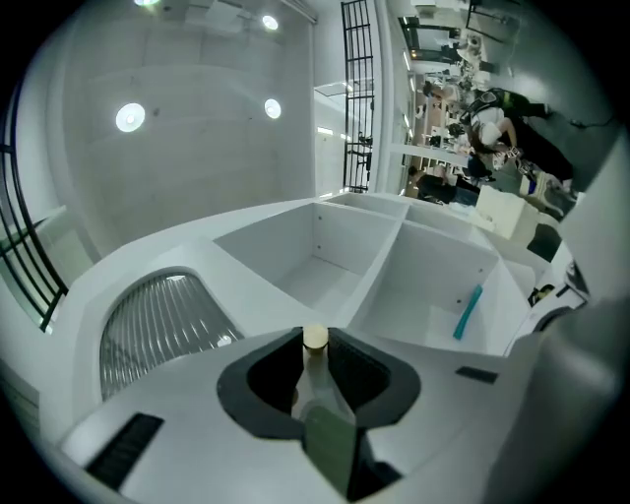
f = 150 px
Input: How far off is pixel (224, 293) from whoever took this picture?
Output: 14.8 centimetres
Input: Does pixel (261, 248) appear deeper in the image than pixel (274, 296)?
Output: yes
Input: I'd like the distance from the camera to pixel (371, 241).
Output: 48.3 centimetres
